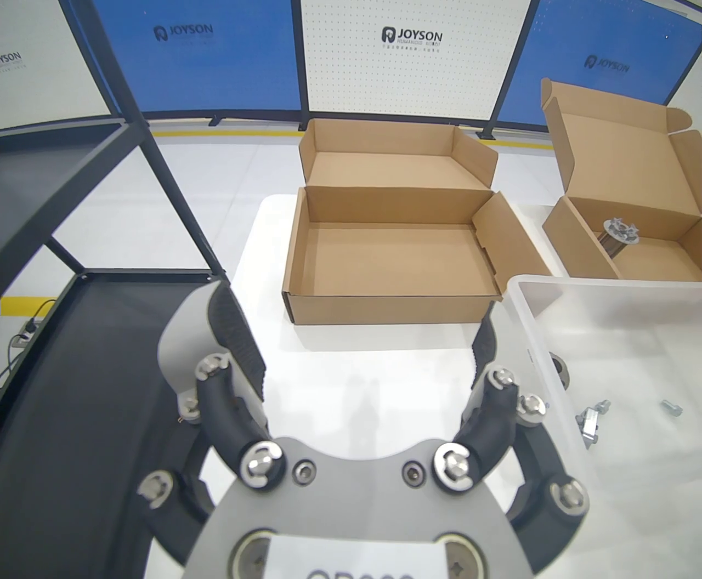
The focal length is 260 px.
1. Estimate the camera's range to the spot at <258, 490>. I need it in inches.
2.3 inches.
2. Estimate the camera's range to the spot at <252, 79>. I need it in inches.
61.7 inches.
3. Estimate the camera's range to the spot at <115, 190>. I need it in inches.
55.2 inches.
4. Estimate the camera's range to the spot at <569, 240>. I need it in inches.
15.9 inches.
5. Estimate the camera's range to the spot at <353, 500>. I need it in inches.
2.3 inches.
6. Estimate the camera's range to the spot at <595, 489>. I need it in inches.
6.5 inches.
